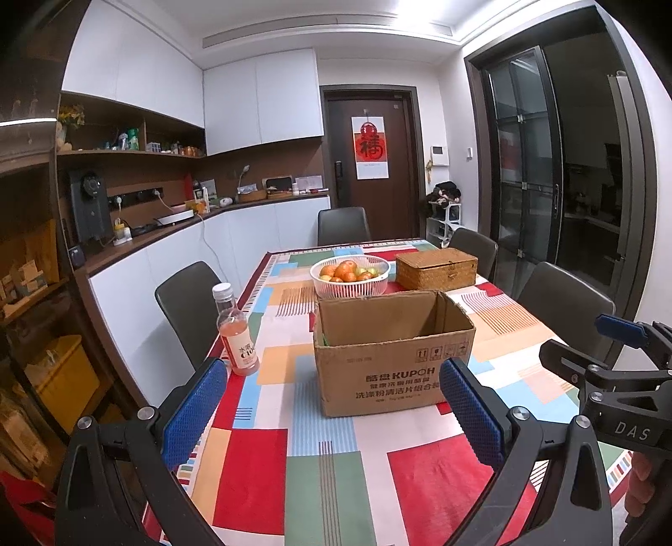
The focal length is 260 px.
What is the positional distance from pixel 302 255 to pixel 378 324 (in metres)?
0.86

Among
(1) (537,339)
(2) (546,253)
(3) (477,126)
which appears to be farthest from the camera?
(3) (477,126)

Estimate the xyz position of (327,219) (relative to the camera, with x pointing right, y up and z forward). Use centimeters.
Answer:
(-4.2, 49.9, 190.1)

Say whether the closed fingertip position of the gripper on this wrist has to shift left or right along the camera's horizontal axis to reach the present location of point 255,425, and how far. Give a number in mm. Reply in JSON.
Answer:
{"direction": "left", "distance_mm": 131}

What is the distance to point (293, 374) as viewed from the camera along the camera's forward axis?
19.63 inches

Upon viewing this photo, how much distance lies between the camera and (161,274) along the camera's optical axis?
106.6 cm

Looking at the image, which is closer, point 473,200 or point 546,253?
point 546,253

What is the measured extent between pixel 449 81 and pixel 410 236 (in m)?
1.76

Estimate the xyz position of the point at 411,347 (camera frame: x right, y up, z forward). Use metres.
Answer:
(0.104, -0.082, 0.326)

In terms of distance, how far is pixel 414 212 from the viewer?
2594 mm

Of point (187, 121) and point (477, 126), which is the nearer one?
point (187, 121)

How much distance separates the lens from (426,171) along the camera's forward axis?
2285 mm

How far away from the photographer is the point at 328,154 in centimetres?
219.1

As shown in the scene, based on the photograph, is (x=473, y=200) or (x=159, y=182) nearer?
(x=159, y=182)

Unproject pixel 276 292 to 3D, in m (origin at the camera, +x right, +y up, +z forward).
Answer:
(-0.193, -0.023, 0.876)

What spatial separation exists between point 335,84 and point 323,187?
1.08 m

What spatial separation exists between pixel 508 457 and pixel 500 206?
88.06 inches

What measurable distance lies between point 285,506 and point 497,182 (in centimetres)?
227.4

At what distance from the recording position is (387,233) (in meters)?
2.71

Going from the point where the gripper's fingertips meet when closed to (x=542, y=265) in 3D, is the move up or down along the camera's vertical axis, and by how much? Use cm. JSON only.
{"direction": "up", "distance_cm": 10.2}

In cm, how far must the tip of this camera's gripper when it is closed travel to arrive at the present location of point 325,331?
35.1

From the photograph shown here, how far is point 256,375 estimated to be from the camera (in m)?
0.50

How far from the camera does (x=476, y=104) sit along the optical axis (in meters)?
1.46

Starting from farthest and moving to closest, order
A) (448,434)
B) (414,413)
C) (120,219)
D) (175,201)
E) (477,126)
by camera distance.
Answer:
(175,201) > (477,126) > (120,219) > (414,413) > (448,434)

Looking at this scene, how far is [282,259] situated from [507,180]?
5.773ft

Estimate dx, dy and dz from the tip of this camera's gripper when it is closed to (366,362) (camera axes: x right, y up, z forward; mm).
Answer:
(45, -67, 203)

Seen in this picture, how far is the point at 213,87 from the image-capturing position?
5.146ft
